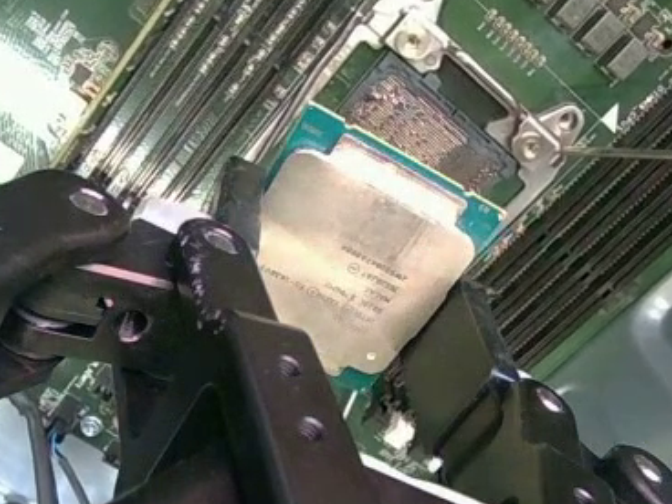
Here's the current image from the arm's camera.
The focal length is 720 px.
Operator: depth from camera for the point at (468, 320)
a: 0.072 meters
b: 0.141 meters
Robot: b
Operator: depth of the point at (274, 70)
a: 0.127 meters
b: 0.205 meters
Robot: b
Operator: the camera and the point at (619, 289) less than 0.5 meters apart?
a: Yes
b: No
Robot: a
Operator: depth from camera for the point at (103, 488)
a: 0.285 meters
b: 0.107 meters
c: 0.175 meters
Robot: a
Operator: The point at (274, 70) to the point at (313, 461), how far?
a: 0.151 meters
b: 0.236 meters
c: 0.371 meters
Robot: a
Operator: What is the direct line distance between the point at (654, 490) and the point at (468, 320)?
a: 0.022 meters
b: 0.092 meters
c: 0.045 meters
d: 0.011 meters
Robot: c
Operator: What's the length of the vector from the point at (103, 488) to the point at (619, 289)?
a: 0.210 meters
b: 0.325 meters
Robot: a
